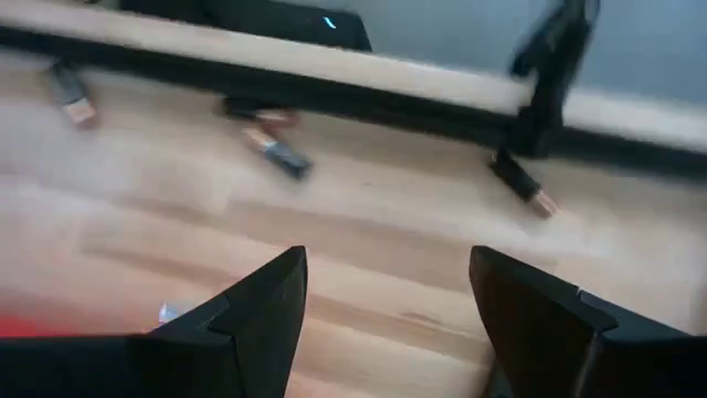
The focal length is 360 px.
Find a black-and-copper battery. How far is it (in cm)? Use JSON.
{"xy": [67, 86], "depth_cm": 26.3}
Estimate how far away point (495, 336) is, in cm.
9.1
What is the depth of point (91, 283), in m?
0.279
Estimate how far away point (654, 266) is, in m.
0.215
